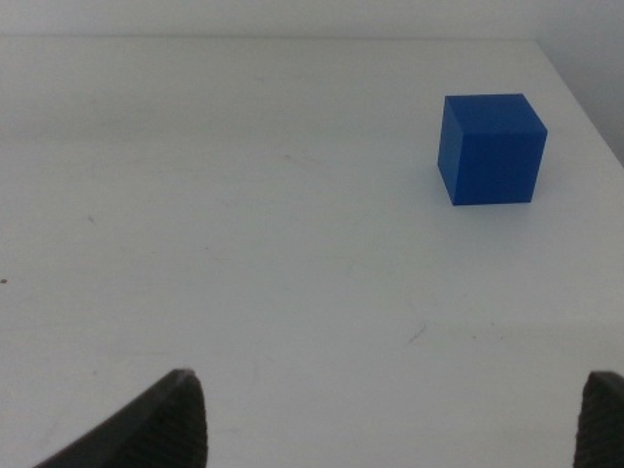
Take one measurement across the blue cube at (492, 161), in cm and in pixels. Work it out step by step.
Physical size ≈ 6.7 cm
Edge pixels: (492, 95), (492, 203)
Size in the image = 203 - 95 = 108 px
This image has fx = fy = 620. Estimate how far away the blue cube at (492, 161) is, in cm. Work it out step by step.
Depth = focal length × physical size / size in the image = 620 × 6.7 / 108 = 38.5 cm
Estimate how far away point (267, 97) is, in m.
0.502
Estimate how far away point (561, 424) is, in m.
0.262
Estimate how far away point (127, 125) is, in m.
0.458
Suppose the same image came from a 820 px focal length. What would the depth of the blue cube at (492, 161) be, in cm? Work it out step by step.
Depth = focal length × physical size / size in the image = 820 × 6.7 / 108 = 50.9 cm
